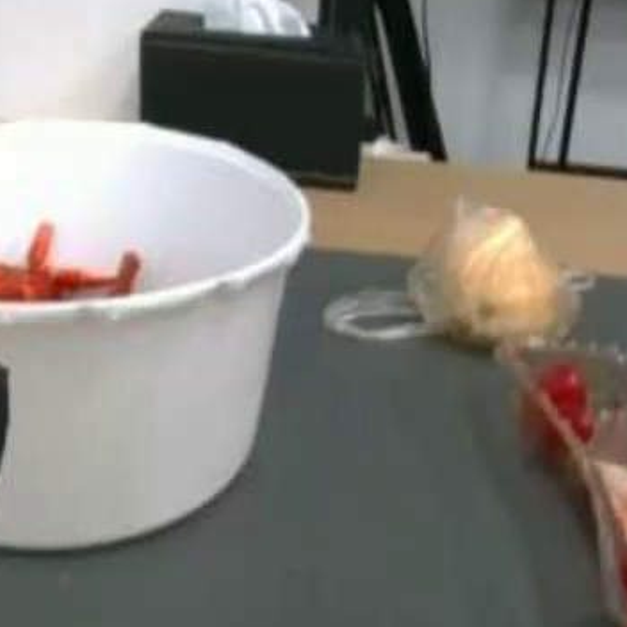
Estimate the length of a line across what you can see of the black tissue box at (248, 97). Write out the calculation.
Actual span ≈ 19.3 cm
Opposite edges: (141, 81), (363, 116)
Apparent span = sqrt((363 - 141)^2 + (116 - 81)^2) = 225 px
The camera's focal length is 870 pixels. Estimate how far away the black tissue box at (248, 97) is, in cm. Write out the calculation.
Distance from the camera = focal length * actual span / apparent span = 870 * 19.3 / 225 = 74.6 cm
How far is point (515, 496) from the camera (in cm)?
42.0
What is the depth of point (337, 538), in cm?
38.7
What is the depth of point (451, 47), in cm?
298.2
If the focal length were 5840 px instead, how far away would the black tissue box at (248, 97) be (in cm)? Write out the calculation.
Distance from the camera = focal length * actual span / apparent span = 5840 * 19.3 / 225 = 500.9 cm
